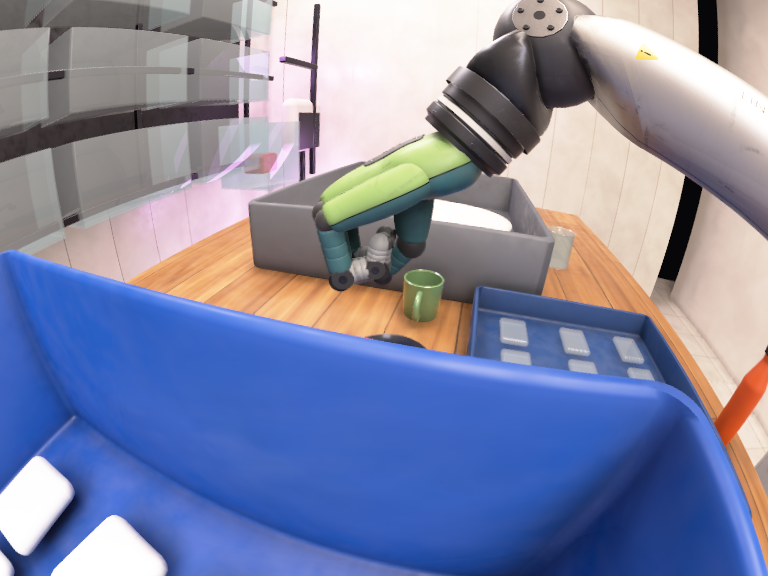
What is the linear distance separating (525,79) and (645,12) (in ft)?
9.55

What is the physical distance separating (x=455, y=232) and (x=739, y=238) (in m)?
2.63

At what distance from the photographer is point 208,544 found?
0.812 feet

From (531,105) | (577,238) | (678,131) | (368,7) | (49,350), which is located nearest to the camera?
(678,131)

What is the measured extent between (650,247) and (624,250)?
9.61 inches

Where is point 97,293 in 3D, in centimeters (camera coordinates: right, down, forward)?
(-19.8, 0.4, 18.4)

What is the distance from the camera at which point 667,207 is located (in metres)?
2.02

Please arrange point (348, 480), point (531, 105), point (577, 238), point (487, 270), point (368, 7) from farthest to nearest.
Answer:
1. point (368, 7)
2. point (577, 238)
3. point (487, 270)
4. point (348, 480)
5. point (531, 105)

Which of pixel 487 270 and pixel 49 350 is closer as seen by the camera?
pixel 49 350

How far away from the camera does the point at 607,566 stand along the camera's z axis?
118mm

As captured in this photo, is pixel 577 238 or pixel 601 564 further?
pixel 577 238

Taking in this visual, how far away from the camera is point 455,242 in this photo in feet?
2.23

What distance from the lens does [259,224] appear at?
782mm

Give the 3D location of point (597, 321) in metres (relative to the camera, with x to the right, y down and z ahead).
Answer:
(0.446, 0.070, 0.634)

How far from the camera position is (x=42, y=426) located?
0.28m

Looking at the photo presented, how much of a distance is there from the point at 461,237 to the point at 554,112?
2045 mm

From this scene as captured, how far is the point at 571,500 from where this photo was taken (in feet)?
0.52

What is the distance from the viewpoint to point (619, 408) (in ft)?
0.41

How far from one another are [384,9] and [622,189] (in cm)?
219.4

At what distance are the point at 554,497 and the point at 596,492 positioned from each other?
0.03 metres

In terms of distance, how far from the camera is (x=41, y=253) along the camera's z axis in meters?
1.03

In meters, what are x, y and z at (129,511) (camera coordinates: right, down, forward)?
(-0.277, 0.243, 0.253)

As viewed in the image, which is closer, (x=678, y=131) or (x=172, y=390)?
(x=678, y=131)
